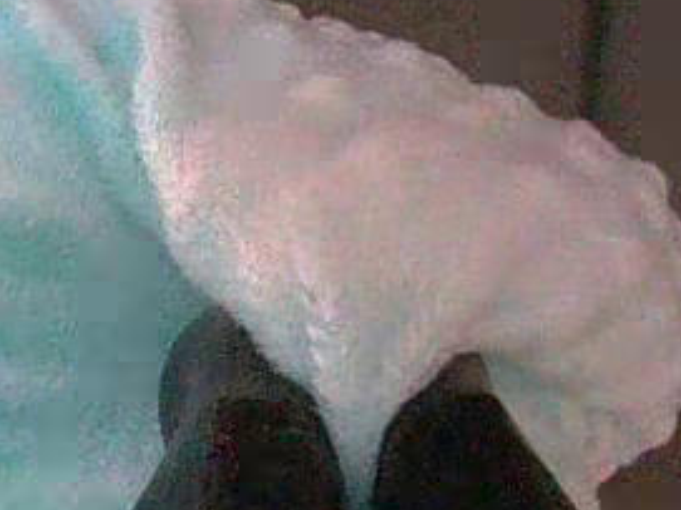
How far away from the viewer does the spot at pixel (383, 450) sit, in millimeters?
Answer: It's 75 millimeters away.
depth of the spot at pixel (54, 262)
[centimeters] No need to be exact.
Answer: The depth is 11 centimeters.
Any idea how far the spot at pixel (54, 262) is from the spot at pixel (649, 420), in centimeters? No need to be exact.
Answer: ~8 centimeters
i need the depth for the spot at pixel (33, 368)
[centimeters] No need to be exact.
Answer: It's about 11 centimeters away.
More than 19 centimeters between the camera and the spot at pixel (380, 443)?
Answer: No.
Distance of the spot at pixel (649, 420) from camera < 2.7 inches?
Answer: No.
